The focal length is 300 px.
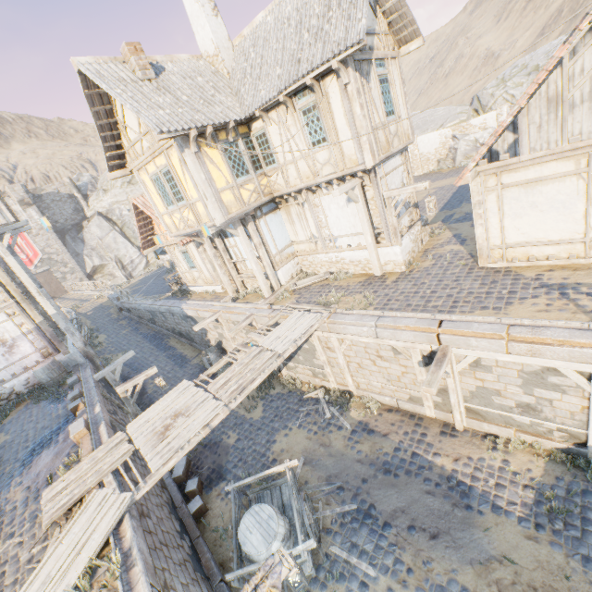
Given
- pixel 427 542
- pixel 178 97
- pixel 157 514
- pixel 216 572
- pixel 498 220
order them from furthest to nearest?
pixel 178 97
pixel 498 220
pixel 157 514
pixel 216 572
pixel 427 542

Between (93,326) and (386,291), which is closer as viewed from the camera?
(386,291)

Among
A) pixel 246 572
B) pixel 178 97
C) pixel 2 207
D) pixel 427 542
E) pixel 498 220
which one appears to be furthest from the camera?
pixel 2 207

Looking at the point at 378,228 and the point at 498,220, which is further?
the point at 378,228

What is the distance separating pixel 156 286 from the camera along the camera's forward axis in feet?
81.9

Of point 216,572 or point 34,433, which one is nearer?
point 216,572

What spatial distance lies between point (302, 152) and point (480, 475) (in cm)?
1109

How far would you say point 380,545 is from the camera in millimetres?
6879

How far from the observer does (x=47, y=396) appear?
12688 millimetres

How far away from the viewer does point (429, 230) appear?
1311cm

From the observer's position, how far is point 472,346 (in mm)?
7082

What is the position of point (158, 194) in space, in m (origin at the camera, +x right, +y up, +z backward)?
(-5.55, 4.10, -11.97)

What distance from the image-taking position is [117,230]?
150 feet

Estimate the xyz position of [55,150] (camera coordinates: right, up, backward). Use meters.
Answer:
(-63.05, 38.27, -77.75)

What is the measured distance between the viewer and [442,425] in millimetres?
8867

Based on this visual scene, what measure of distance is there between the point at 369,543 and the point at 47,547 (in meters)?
6.94

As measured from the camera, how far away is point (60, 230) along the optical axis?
43969 millimetres

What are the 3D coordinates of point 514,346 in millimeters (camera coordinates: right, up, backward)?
(4778, -1101, -6465)

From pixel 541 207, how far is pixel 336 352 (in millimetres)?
7160

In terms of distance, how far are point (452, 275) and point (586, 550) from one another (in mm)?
6910

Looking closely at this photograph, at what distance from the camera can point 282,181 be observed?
1189 cm

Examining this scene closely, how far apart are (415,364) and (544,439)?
3318 mm

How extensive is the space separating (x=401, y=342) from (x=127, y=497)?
7415 millimetres
